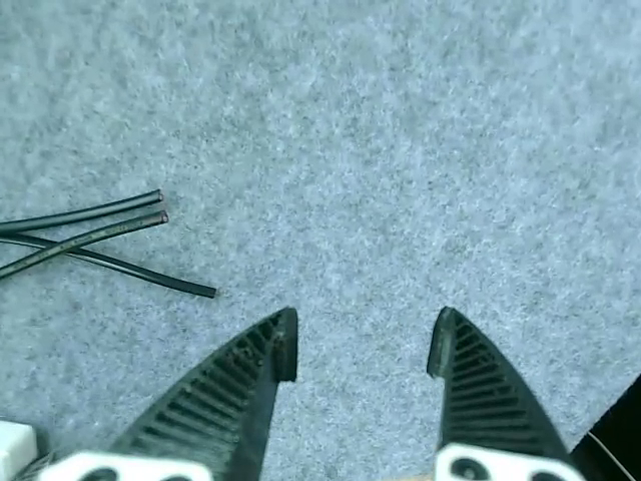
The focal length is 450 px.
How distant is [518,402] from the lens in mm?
90

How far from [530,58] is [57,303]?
0.797 feet

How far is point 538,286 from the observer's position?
0.212 meters

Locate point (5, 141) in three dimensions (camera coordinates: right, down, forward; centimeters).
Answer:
(-14.4, -4.4, 20.0)

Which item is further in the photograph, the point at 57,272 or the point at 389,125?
the point at 57,272

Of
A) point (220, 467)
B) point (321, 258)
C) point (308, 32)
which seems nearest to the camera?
point (220, 467)

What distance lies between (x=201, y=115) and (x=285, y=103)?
0.037 m

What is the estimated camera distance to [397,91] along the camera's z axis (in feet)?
0.631

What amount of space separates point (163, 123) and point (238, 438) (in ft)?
0.504

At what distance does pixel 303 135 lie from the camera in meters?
0.198

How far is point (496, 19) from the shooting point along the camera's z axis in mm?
184

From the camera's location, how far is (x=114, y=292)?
0.220 meters

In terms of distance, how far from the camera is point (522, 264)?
20.9 cm

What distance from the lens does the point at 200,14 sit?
0.187m

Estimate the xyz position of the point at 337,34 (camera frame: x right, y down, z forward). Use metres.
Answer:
(0.003, -0.085, 0.188)

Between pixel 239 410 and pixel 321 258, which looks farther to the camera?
pixel 321 258

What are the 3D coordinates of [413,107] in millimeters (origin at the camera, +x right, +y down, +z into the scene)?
(35, -57, 194)

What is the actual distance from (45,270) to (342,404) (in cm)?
16.0

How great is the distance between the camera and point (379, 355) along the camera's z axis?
225mm

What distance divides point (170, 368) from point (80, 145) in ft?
0.376

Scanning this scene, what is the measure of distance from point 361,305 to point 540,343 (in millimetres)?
88

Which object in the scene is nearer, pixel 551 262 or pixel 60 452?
pixel 551 262

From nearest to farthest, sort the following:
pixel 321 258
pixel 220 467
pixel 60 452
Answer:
pixel 220 467 → pixel 321 258 → pixel 60 452
